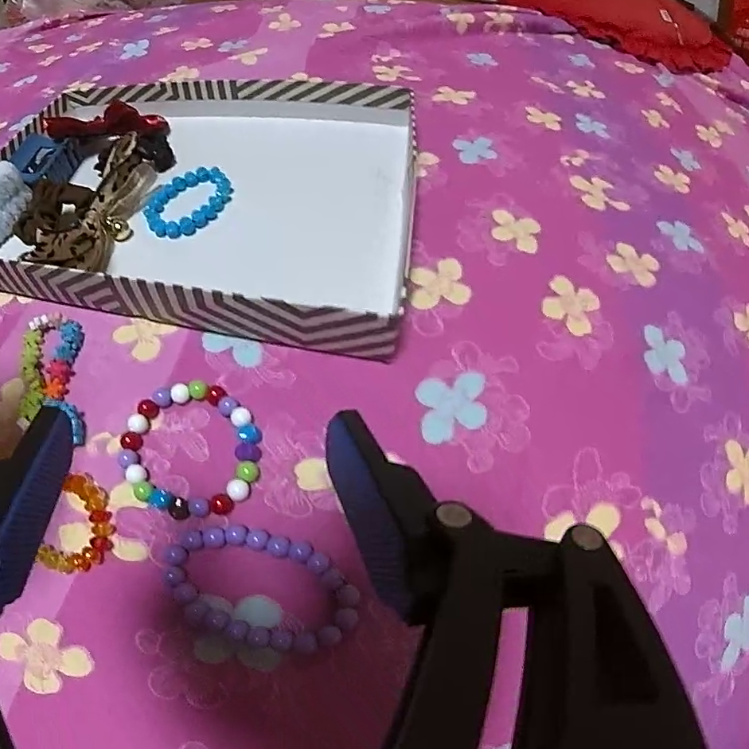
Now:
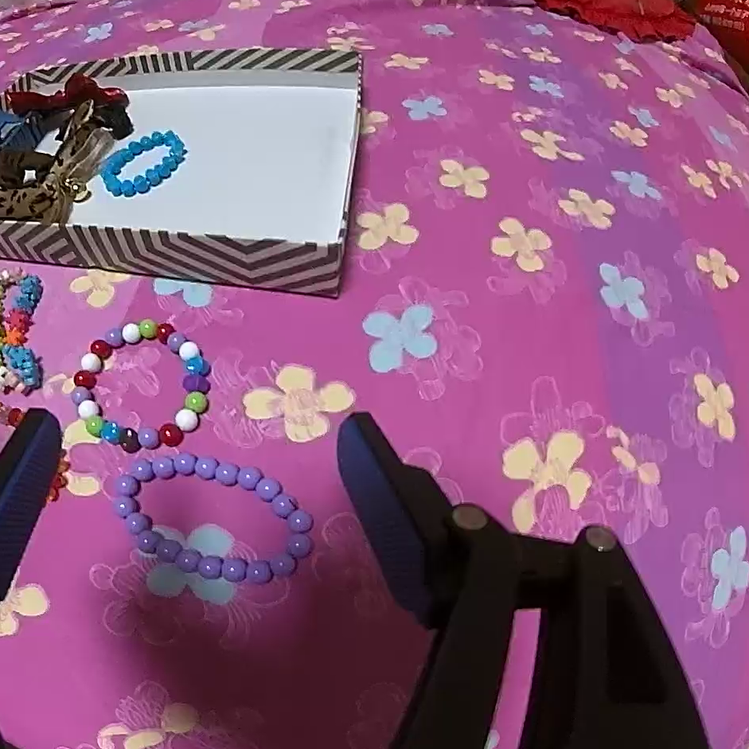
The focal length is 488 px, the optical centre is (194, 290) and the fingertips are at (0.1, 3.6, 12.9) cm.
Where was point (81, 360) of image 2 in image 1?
[128, 420]
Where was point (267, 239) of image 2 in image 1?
[327, 307]
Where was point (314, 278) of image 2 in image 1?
[370, 344]
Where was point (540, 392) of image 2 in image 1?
[583, 464]
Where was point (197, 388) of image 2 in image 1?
[248, 457]
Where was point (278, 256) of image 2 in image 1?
[336, 323]
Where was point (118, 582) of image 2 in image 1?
[164, 647]
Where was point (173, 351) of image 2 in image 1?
[223, 415]
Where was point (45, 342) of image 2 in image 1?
[88, 396]
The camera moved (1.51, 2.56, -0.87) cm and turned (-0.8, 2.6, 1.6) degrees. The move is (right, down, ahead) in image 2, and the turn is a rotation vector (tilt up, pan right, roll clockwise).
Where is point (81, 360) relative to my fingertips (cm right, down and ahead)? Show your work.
Match in image 1: (128, 420)
Lens distortion: small
With the camera's turn undone = (128, 420) rotated by (0.8, -2.6, -1.6) degrees = (109, 416)
Disparity in y = 416 - 360 = 56 px
Pixels from centre = 416 - 290 = 126 px
Depth = (focal length * move down - pixels from centre * move ahead) / disparity = (488 * 2.56 - 126 * (-0.87)) / 56 = (1249.28 - (-109.62)) / 56 = 1358.9 / 56 = 24.3 cm
Right of the camera = (x - centre x) * depth / focal length = (81 - 194) * 24.3 / 488 = -5.6 cm
Down from the camera = (y - centre y) * depth / focal length = (360 - 290) * 24.3 / 488 = 3.5 cm
Offset = (right, down, depth) - fingertips = (-5.6, 3.5, 24.3) - (0.1, 3.6, 12.9) = (-5.7, -0.1, 11.4) cm
Between the fingers? no
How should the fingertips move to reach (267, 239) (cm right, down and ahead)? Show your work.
Match in image 1: (327, 307)
Lens distortion: small
With the camera's turn undone = (327, 307) rotated by (0.8, -2.6, -1.6) degrees = (304, 297)
Disparity in y = 297 - 239 = 58 px
Pixels from centre = 297 - 290 = 7 px
Depth = (focal length * move down - pixels from centre * move ahead) / disparity = (488 * 2.56 - 7 * (-0.87)) / 58 = (1249.28 - (-6.09)) / 58 = 1255.37 / 58 = 21.6 cm
Right of the camera = (x - centre x) * depth / focal length = (267 - 194) * 21.6 / 488 = 3.2 cm
Down from the camera = (y - centre y) * depth / focal length = (239 - 290) * 21.6 / 488 = -2.3 cm
Offset = (right, down, depth) - fingertips = (3.2, -2.3, 21.6) - (0.1, 3.6, 12.9) = (3.1, -5.9, 8.7) cm
Between the fingers? no
